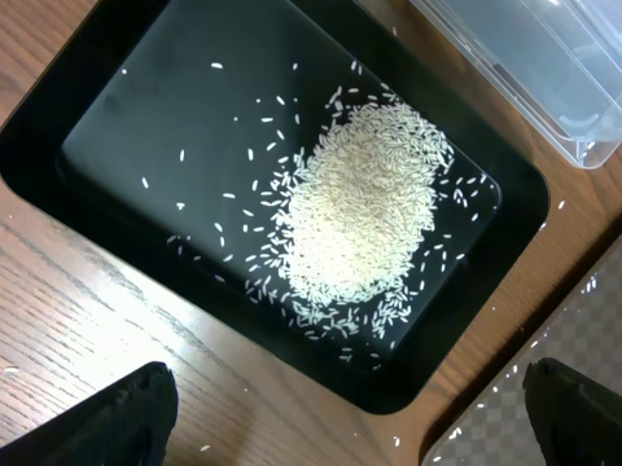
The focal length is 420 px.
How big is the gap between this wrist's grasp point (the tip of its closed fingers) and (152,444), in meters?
0.045

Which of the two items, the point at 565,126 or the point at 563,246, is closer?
the point at 565,126

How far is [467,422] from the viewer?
0.315 metres

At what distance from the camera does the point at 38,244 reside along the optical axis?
264 mm

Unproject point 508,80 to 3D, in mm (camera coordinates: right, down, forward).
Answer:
(136, -105, 278)

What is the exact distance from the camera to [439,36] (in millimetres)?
274

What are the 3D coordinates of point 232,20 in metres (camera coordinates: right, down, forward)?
(-0.047, -0.129, 0.258)

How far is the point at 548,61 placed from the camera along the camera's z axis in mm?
236

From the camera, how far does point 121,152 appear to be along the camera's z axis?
0.854 ft

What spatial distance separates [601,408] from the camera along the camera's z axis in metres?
0.063

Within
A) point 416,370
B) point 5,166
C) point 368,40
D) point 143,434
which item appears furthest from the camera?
point 416,370

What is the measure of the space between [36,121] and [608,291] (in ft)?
1.318

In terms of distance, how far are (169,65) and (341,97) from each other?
0.345ft

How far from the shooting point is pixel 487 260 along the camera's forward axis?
280 millimetres

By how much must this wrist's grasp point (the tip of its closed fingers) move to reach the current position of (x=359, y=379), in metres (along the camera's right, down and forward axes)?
(0.027, 0.070, 0.199)

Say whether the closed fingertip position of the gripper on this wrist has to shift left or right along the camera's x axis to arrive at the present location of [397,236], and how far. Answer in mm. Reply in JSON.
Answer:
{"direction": "right", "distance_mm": 52}

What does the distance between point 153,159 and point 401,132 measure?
0.516ft

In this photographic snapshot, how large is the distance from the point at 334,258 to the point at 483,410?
17.3 cm

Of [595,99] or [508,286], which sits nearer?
[595,99]

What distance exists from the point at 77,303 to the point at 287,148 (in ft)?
0.531

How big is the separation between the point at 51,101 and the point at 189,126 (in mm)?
70

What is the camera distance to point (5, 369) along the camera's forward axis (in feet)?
0.896

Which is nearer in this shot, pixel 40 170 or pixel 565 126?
pixel 40 170

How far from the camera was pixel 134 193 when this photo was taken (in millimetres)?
264

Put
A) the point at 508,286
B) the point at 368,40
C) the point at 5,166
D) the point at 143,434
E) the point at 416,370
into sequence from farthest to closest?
the point at 508,286 → the point at 416,370 → the point at 368,40 → the point at 5,166 → the point at 143,434

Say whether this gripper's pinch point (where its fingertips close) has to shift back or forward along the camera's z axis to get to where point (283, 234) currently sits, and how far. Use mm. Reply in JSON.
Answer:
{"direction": "forward", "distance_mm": 183}

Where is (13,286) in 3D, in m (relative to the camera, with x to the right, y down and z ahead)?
(-0.177, 0.032, 0.266)
